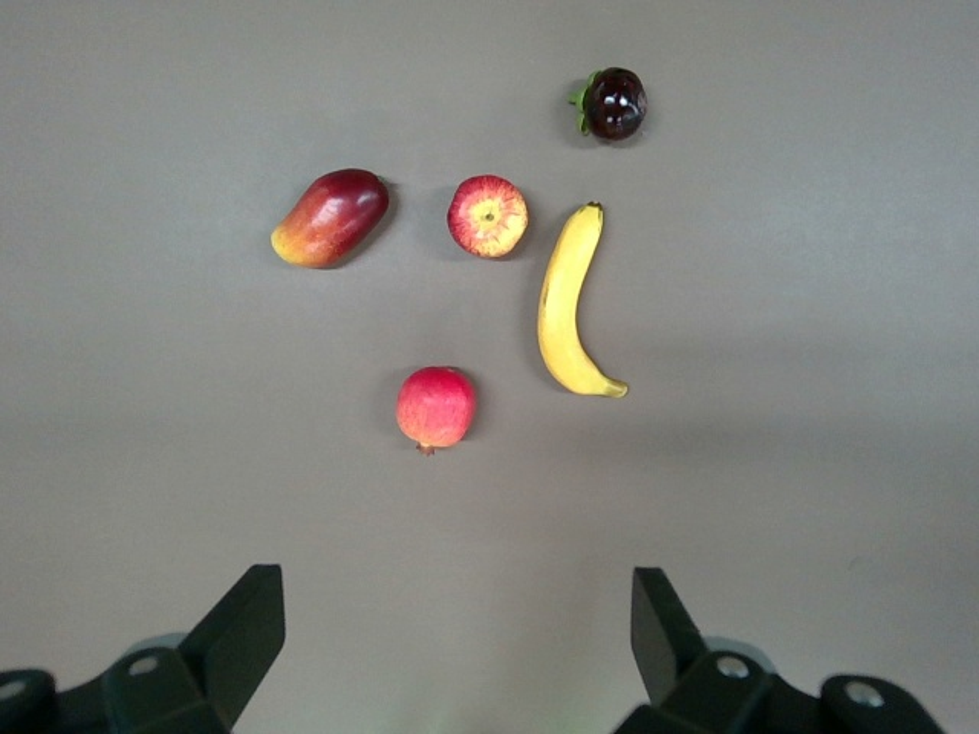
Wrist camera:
Working up from the photo's lower edge, would the pomegranate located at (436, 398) be met later than the apple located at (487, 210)?
no
If a gradient fades the image to black at its top edge, which of the banana or the apple would be dimmed more?
the apple
